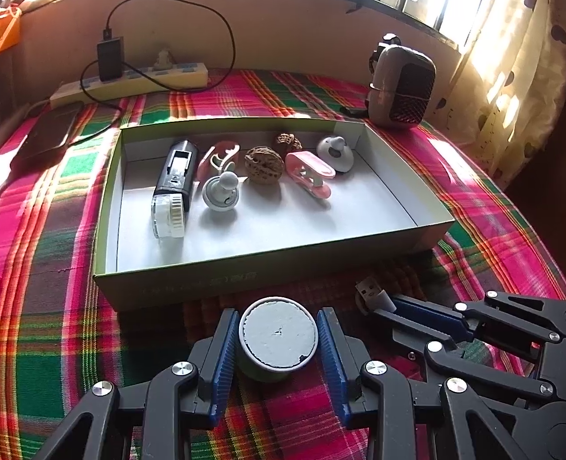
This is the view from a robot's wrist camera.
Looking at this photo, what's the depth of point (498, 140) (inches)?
Approx. 23.7 in.
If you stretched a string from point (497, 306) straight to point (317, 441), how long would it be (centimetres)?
Approx. 12.6 cm.
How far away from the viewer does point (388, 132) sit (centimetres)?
Approx. 37.6 cm.
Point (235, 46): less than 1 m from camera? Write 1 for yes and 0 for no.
1
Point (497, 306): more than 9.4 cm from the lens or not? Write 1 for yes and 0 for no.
1
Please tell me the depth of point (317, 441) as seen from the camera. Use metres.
Approx. 0.102 m.
